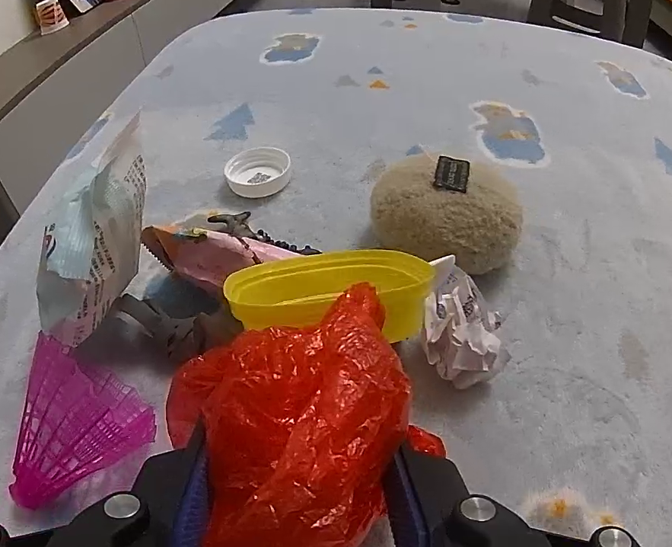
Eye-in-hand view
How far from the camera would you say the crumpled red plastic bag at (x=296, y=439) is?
93 millimetres
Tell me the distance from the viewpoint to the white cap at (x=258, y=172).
283 millimetres
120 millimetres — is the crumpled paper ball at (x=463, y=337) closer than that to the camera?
No
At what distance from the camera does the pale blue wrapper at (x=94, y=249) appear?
139 millimetres
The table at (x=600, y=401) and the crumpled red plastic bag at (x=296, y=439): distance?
153 millimetres
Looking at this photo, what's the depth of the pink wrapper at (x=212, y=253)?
198 millimetres
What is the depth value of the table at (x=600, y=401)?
178 millimetres
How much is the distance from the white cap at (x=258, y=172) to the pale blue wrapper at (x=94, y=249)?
157 millimetres
